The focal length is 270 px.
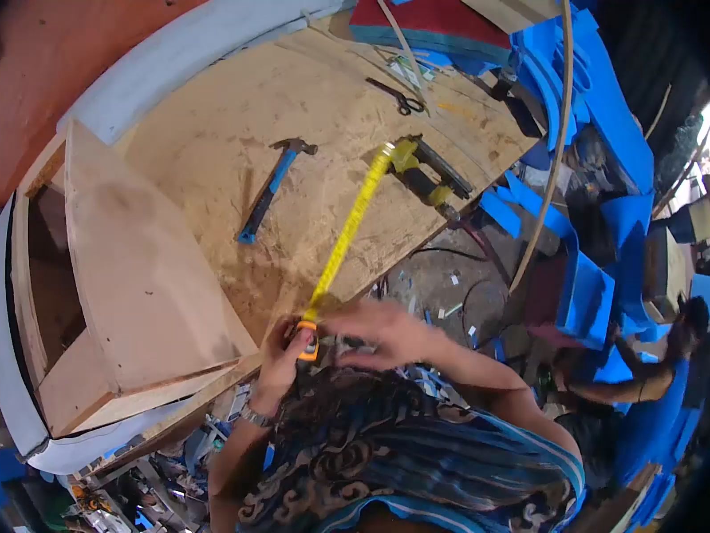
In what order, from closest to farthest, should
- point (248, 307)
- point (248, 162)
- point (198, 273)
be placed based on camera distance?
1. point (198, 273)
2. point (248, 307)
3. point (248, 162)

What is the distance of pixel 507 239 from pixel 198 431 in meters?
2.208

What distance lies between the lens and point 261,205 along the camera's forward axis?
56.8cm

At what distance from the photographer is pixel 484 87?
677 millimetres

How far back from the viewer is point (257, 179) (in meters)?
0.602

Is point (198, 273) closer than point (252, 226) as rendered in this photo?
Yes

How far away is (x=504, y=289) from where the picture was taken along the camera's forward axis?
1418 millimetres

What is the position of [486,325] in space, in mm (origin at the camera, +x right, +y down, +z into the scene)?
(766, 337, 1417)

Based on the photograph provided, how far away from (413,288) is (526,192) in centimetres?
102.6

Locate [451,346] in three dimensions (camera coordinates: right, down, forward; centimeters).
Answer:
(13.1, 10.7, 34.0)

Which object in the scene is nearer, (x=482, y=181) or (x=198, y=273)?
(x=198, y=273)

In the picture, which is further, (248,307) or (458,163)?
(458,163)

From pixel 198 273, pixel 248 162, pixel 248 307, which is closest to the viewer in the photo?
pixel 198 273

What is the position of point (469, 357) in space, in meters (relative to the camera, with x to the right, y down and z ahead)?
(0.159, 0.124, 0.337)

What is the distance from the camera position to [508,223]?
147.4 cm

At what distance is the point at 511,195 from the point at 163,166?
1.788 metres

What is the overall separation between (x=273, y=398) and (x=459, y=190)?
0.577 m

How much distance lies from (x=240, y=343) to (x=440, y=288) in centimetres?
116.6

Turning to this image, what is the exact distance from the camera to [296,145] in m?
0.613

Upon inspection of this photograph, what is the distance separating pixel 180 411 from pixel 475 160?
0.956 meters

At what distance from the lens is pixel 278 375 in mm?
315

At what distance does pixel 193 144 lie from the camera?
62.9 cm

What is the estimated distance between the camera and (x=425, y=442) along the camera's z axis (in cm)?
21.6
